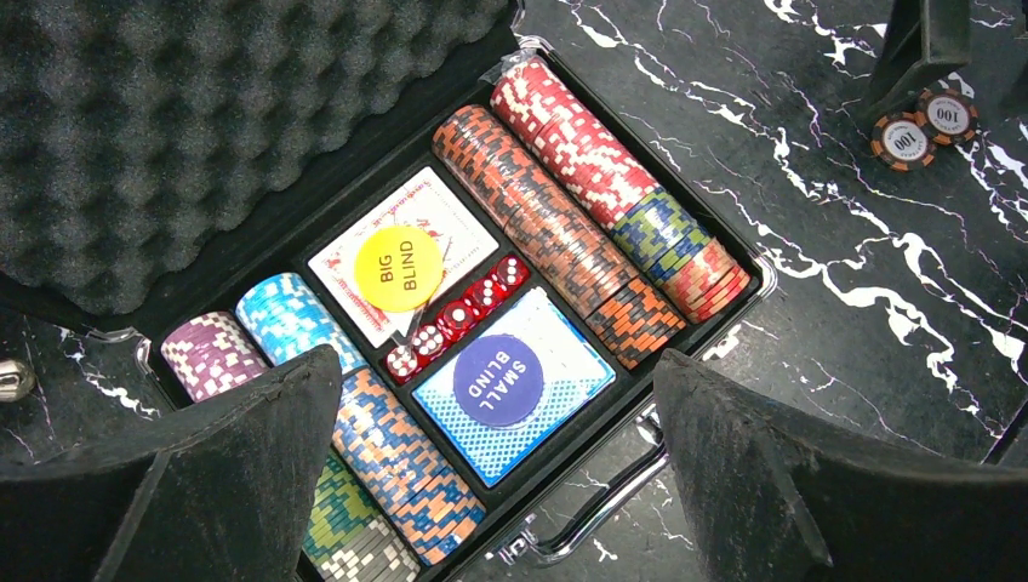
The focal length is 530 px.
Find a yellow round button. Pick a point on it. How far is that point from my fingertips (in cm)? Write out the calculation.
Where the fingertips would meet: pixel (496, 358), depth ≈ 14.9 cm
Yellow round button: pixel (398, 269), depth ≈ 28.6 cm
Forward = object depth - fingertip depth = 28.6 - 14.9 = 13.7 cm
Right of the fingertips ≈ -5.5 cm
Down from the fingertips ≈ -3.2 cm
Distance = √(forward² + right² + down²) = √(13.7² + (-5.5)² + (-3.2)²) = 15.1 cm
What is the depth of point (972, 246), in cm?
31.8
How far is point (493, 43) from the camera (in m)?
0.306
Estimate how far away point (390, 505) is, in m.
0.255
